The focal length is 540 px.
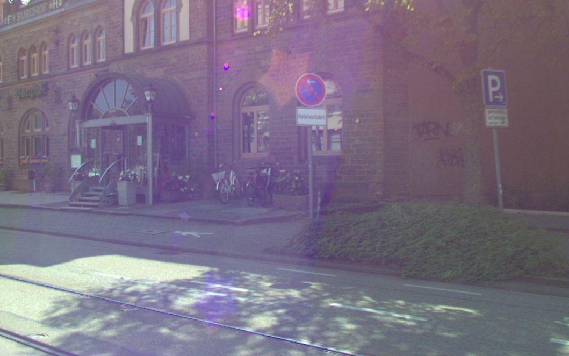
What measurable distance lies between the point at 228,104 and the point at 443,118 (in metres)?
6.58

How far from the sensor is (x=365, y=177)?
51.2ft

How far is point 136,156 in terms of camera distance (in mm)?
20051

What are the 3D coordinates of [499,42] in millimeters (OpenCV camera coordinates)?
(4085, -2569, 11206)

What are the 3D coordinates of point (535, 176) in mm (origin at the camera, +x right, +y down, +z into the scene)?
(6645, -71, 15898)

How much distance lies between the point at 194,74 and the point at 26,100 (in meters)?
10.9

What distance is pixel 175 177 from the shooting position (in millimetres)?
16995

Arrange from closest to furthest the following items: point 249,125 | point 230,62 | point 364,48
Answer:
point 364,48 < point 230,62 < point 249,125

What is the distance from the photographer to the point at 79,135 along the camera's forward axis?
22404 millimetres

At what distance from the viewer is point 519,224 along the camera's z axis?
845 centimetres

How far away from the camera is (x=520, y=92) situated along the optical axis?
18228mm

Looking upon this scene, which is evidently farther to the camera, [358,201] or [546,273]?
[358,201]

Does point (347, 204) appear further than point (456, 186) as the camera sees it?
No

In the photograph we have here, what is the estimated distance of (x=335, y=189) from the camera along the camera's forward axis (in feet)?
52.6

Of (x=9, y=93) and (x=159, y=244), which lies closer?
(x=159, y=244)

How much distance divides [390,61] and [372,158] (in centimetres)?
262

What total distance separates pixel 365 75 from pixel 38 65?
1598cm

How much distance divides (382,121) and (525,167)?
5824mm

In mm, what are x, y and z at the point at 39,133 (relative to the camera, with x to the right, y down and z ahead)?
(-11606, -2037, 23961)

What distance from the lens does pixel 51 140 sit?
906 inches

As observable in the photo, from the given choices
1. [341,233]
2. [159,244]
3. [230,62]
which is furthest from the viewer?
[230,62]

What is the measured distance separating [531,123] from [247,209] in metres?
9.74

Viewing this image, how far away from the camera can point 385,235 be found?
894 cm
